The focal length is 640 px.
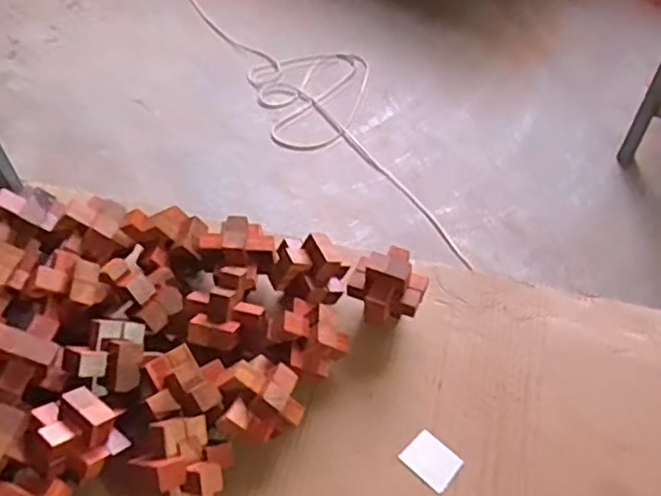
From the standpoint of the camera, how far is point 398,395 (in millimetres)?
663

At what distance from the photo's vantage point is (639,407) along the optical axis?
0.648 metres

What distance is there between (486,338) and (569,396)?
0.355 ft

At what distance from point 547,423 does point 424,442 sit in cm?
13.1

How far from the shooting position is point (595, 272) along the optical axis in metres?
1.792

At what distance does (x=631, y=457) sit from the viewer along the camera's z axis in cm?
61.5

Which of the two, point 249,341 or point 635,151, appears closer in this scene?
point 249,341

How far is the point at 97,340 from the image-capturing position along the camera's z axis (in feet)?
2.056

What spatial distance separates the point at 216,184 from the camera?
1.913 m

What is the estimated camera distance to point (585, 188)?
1.927 meters

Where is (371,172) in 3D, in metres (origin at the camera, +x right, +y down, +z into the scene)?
(0.129, -0.230, 1.984)

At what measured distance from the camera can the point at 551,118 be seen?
2094mm

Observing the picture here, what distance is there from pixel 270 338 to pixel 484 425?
0.774ft

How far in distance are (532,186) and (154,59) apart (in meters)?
1.376

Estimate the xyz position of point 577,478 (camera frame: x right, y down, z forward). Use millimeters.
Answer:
(246, 229, 605)

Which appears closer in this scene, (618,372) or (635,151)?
(618,372)

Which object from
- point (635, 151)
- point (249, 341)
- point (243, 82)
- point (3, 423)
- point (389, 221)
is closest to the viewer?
point (3, 423)

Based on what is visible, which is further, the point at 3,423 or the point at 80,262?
the point at 80,262

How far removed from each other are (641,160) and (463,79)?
748 millimetres

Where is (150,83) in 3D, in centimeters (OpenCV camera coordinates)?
(-60.6, -55.5, 228.1)

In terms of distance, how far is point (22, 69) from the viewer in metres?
2.279

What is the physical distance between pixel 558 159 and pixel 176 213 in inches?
60.44

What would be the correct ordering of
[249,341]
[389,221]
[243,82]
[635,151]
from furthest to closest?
[243,82] > [635,151] > [389,221] > [249,341]
